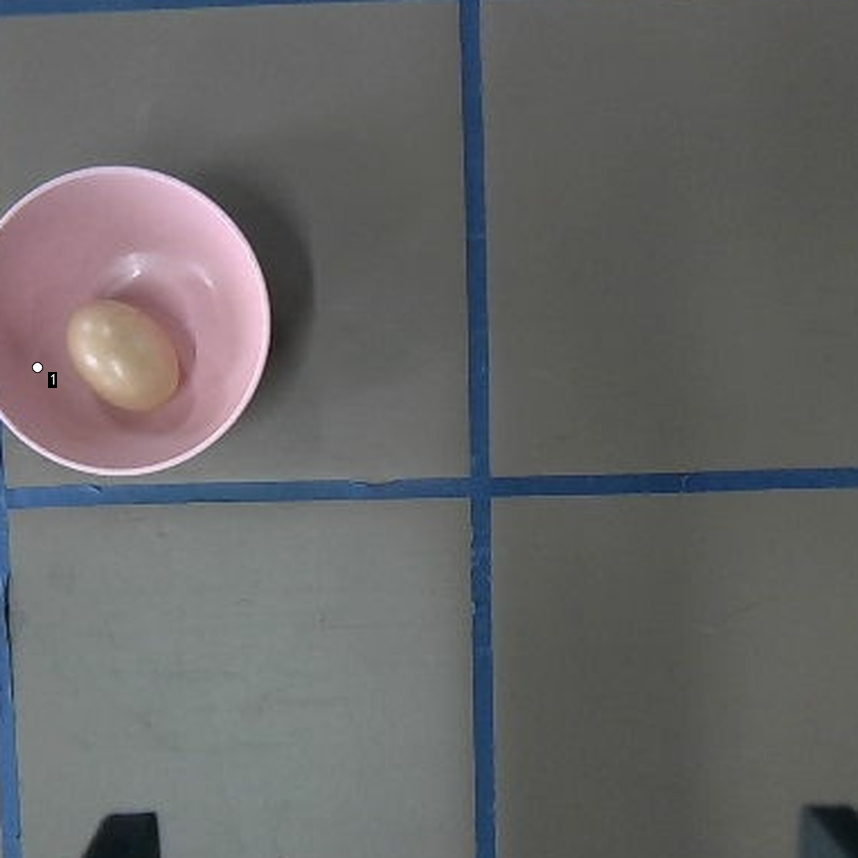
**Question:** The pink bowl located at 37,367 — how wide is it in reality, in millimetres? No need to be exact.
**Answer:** I'd estimate 134 mm.

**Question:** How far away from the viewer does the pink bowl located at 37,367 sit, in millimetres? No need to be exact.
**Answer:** Close to 493 mm.

